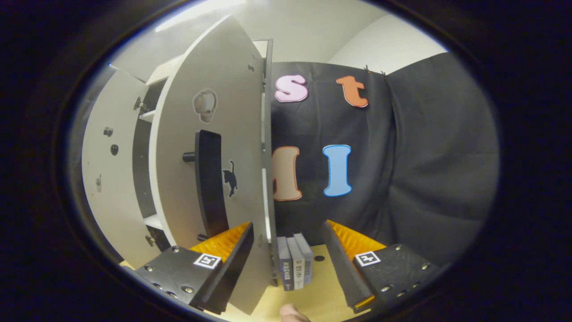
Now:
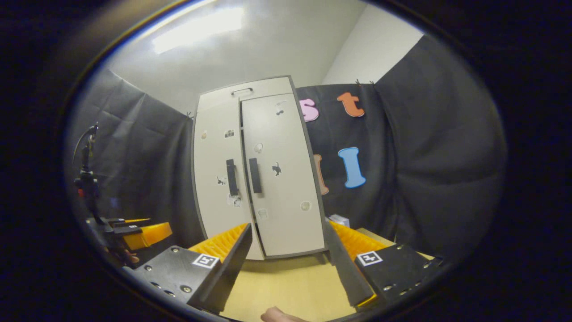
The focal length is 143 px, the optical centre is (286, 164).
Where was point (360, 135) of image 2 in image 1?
[356, 131]
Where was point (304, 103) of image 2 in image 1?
[291, 79]
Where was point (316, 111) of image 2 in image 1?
[304, 91]
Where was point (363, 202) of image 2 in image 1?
[341, 215]
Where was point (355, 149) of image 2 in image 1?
[347, 148]
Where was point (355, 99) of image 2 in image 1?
[360, 86]
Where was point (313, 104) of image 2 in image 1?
[302, 82]
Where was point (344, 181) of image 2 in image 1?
[324, 187]
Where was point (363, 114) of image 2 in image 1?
[366, 105]
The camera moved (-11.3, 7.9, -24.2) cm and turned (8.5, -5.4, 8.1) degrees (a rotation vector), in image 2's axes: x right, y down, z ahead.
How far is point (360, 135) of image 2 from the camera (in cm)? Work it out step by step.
Same point in image 1: (356, 131)
Lens distortion: too large to triangulate
Depth by eye ≈ 100.0 cm
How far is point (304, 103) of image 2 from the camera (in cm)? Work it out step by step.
Same point in image 1: (291, 79)
Lens distortion: too large to triangulate
Depth by eye ≈ 108.3 cm
